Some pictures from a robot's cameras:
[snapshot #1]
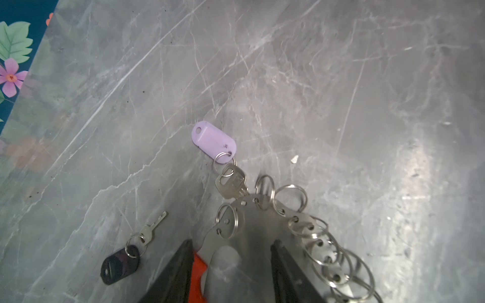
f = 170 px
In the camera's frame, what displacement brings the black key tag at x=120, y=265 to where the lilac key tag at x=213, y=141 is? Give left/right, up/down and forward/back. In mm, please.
right by 83 mm; up by 104 mm; back by 6 mm
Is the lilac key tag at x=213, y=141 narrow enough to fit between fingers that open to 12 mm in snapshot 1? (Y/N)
N
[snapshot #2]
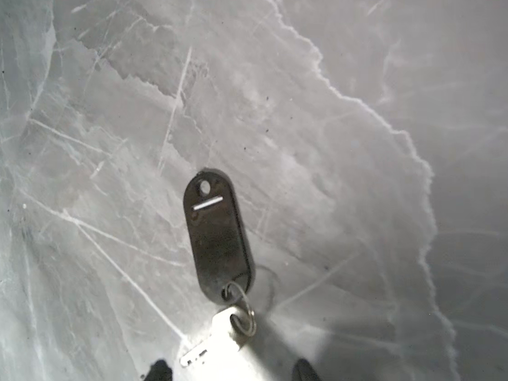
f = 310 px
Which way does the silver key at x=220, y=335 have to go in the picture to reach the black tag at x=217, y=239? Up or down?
up
